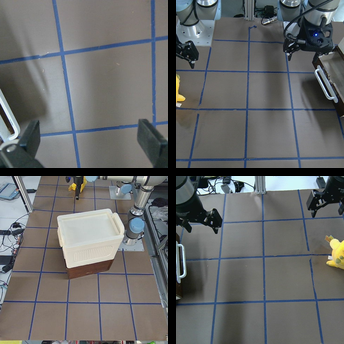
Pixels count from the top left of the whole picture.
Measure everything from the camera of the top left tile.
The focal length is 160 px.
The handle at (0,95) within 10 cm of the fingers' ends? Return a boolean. false
